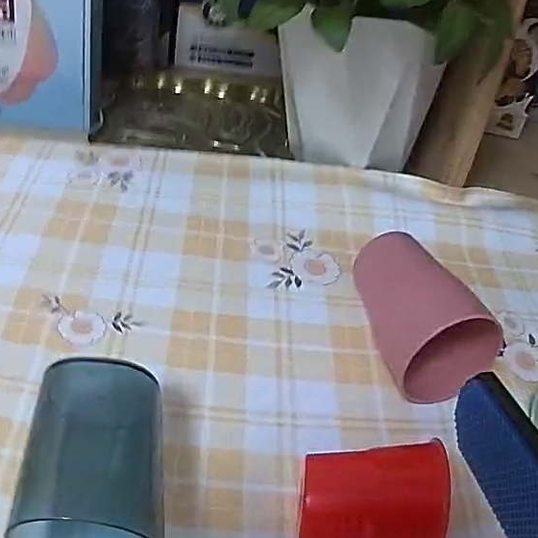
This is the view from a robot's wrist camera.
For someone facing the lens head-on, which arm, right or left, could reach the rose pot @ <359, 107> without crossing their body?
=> Left.
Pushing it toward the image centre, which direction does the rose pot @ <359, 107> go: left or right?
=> Left.
